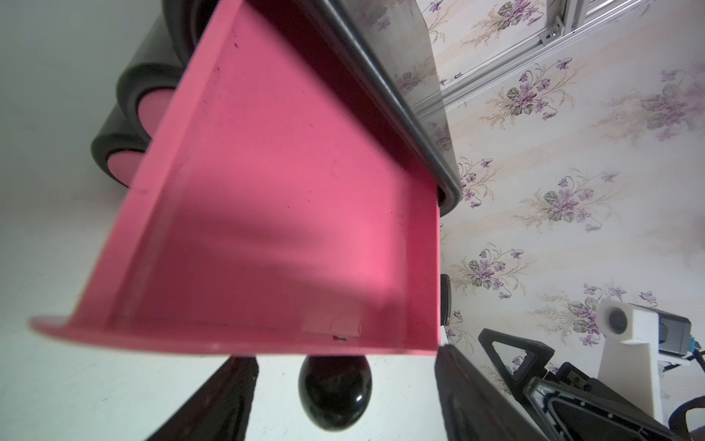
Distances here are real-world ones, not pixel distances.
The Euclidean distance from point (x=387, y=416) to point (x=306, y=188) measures 352 mm.
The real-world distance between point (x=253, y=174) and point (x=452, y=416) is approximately 109 mm.
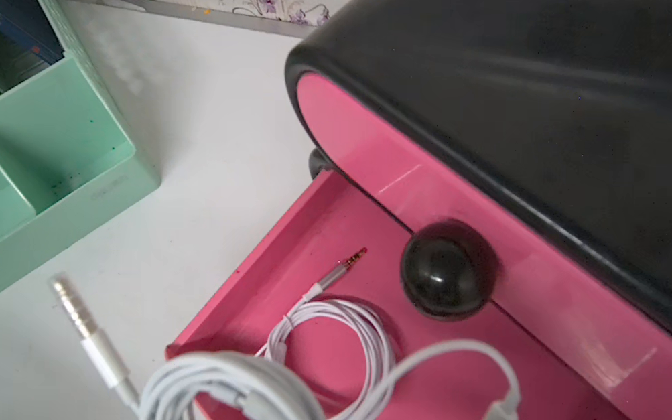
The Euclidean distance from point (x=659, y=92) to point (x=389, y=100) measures 74 mm.
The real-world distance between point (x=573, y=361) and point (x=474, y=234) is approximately 51 mm.
